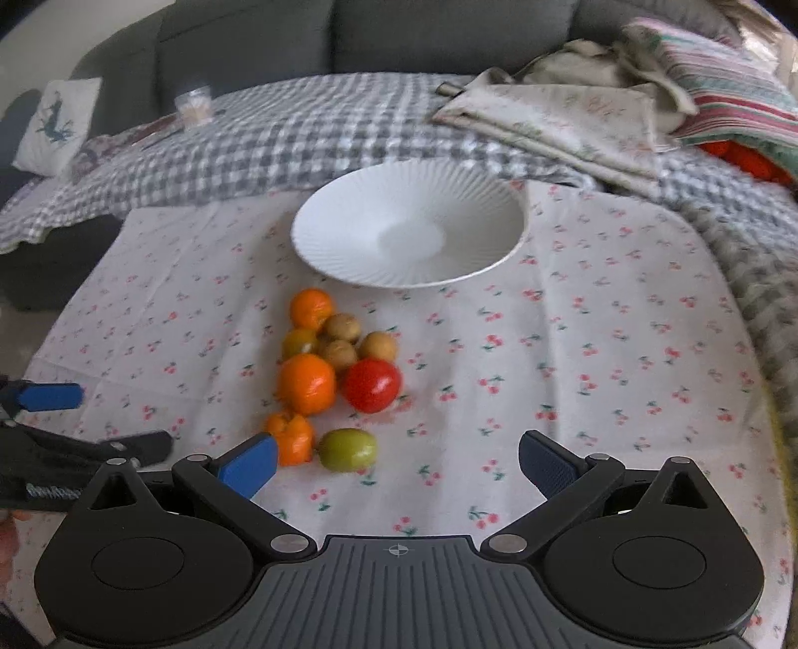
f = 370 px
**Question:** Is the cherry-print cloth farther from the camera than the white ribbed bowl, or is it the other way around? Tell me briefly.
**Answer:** The white ribbed bowl is more distant.

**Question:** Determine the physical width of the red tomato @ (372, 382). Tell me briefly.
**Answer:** I'd say 3.8 cm.

